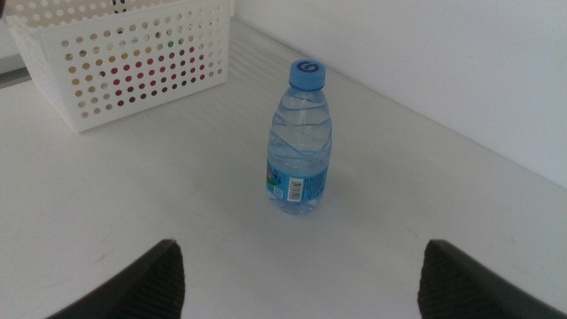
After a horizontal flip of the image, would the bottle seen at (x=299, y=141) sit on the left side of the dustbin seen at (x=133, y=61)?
yes
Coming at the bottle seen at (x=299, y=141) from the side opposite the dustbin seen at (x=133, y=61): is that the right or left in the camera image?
right
